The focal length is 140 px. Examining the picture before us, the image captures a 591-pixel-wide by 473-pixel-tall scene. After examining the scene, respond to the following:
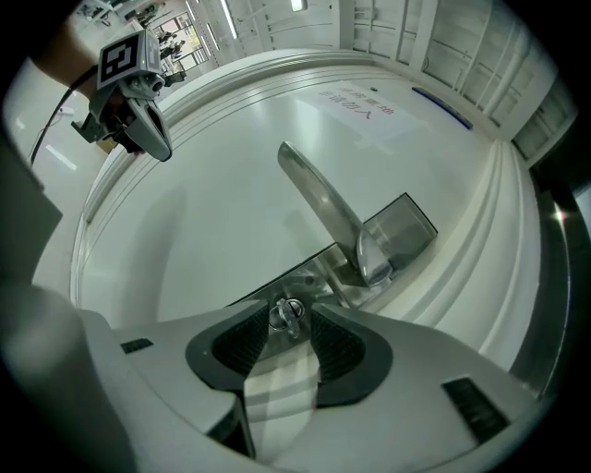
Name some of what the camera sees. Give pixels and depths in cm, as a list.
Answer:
- key (284,314): 12.4 cm
- lock (309,276): 13.5 cm

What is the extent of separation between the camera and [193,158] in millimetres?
245

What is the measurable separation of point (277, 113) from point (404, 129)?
279 millimetres

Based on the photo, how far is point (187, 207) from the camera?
199 mm

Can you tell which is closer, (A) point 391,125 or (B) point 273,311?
(B) point 273,311

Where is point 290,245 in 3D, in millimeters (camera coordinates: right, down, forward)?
(-5, 13, 158)

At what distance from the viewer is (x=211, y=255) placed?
6.53 inches

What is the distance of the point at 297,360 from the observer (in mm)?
107

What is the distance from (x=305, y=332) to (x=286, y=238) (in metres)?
0.100

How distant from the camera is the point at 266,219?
172mm

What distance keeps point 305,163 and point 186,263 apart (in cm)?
19.8

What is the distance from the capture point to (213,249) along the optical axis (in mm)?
168

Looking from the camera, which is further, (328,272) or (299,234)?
(299,234)

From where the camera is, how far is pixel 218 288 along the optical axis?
150 millimetres

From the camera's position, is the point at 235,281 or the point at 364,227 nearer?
the point at 364,227

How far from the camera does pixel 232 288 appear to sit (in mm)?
149

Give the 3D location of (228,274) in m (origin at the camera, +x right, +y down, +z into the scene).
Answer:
(-0.079, 0.049, 0.155)

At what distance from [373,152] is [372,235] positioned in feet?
0.476
